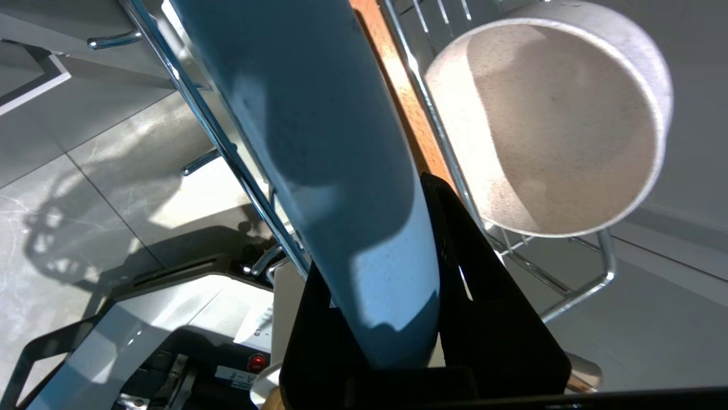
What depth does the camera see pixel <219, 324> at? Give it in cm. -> 55.2
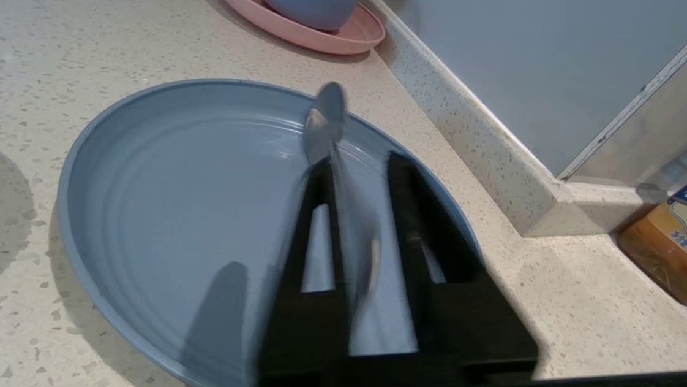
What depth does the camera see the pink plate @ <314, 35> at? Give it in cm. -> 37.5
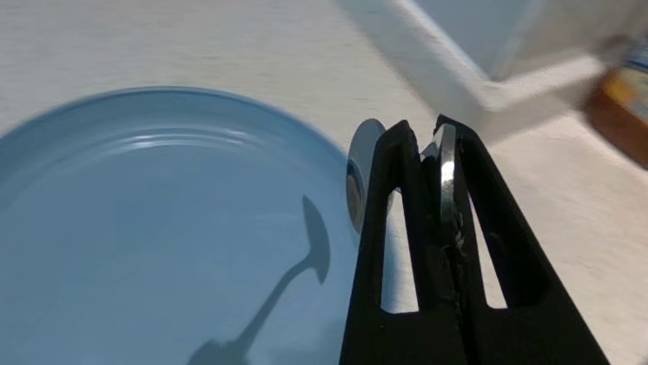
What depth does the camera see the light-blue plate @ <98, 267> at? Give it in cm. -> 27.6
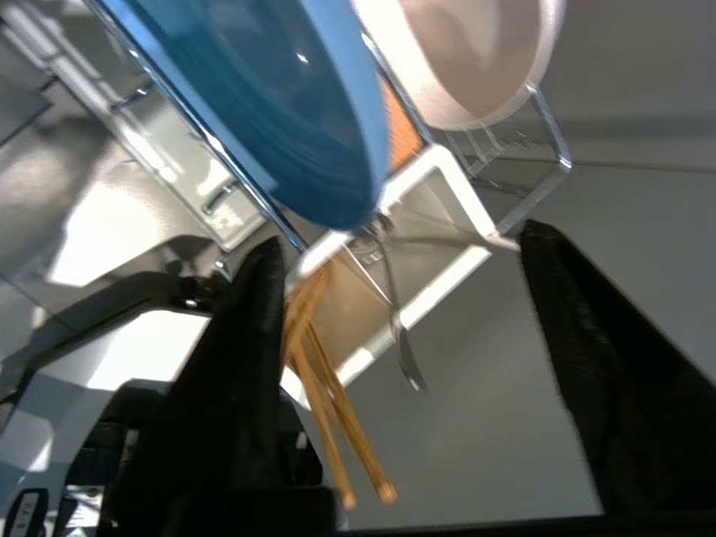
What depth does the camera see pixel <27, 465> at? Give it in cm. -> 59.1
